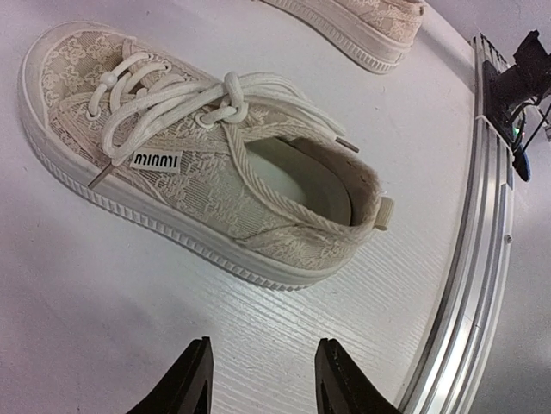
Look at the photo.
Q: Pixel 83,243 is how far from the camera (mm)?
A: 152 mm
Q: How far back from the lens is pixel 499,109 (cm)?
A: 35.1 cm
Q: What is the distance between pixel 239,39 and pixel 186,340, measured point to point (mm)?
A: 242 mm
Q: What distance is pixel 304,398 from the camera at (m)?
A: 0.168 m
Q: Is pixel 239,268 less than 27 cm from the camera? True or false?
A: true
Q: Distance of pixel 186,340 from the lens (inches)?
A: 6.2 in
